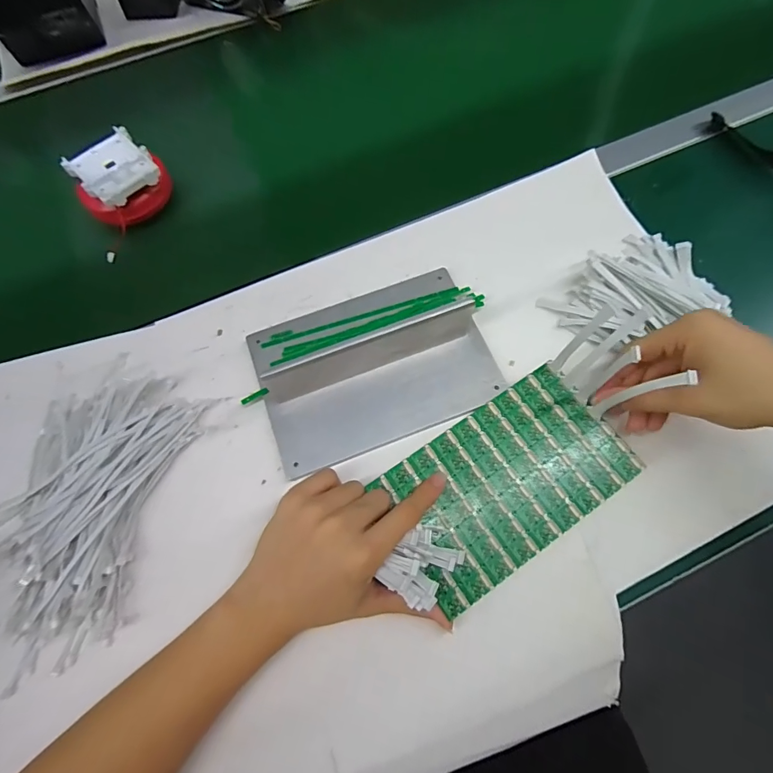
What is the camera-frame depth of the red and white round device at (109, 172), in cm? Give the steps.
Edge pixels: (98, 142), (145, 221)
True size parallel to the image plane ≈ 9.3 cm
Size in pixels = √((145 − 98)² + (221 − 142)²) = 92 px
Focal length ≈ 420 px
Distance from the camera = focal length × true size ÷ size in pixels = 420 × 9.3 ÷ 92 = 42.5 cm
